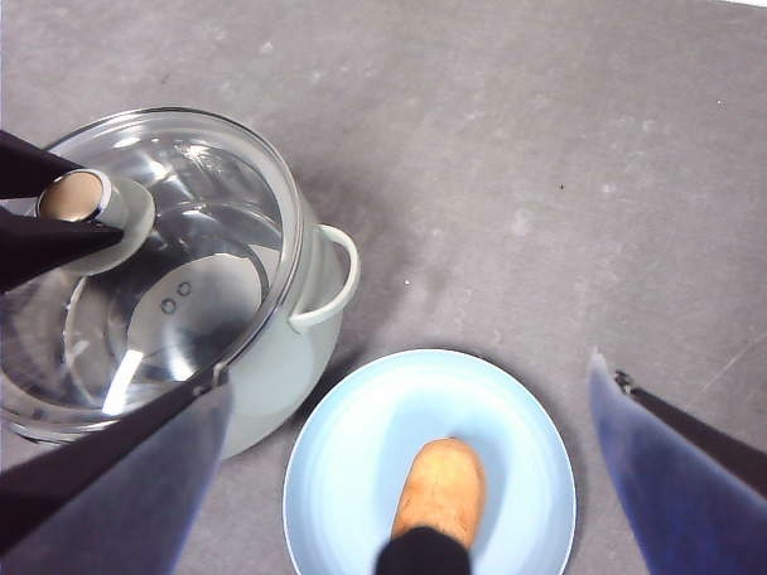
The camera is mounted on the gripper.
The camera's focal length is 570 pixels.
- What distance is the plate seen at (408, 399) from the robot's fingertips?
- The plate is 12.2 in away.
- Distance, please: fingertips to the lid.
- Estimated at 16.1 in.
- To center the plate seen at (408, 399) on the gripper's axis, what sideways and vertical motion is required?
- It's 0.1 in to the left and 7.0 in down.
